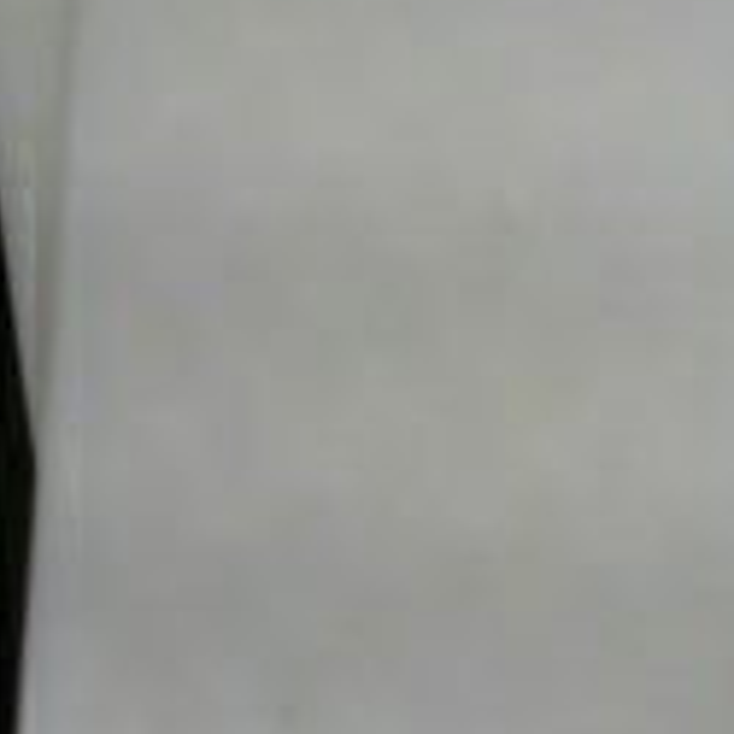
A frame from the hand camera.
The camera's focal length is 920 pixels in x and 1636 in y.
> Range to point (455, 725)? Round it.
about 0.07 metres
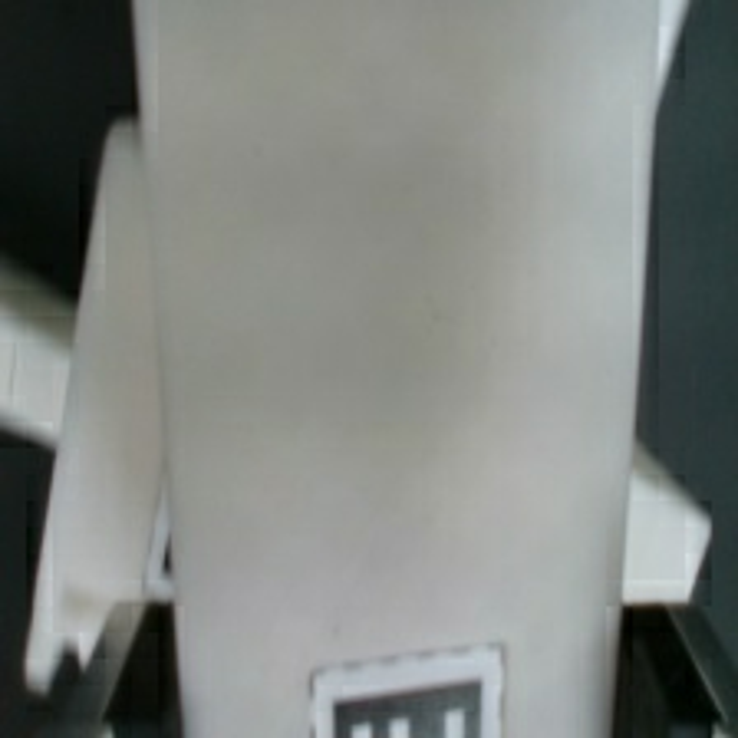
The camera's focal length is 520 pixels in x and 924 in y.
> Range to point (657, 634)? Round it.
about 0.08 metres
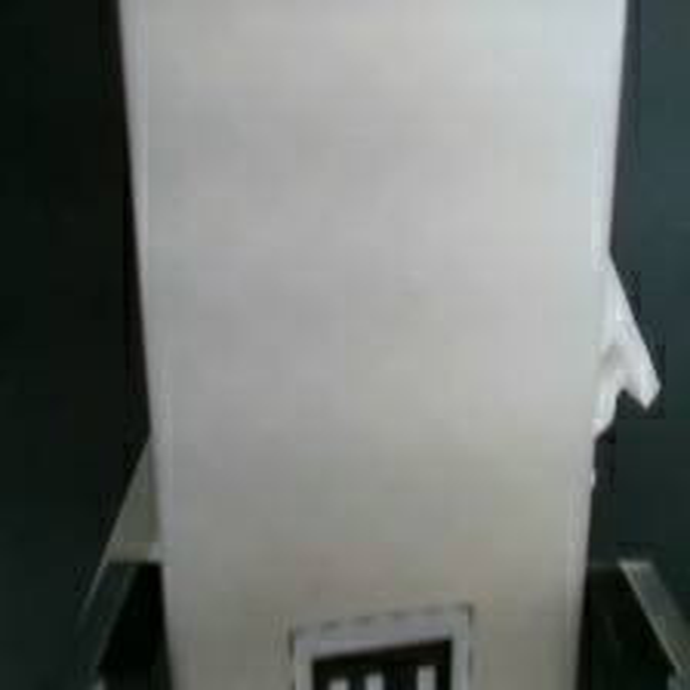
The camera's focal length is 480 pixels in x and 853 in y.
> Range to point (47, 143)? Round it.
about 0.20 metres
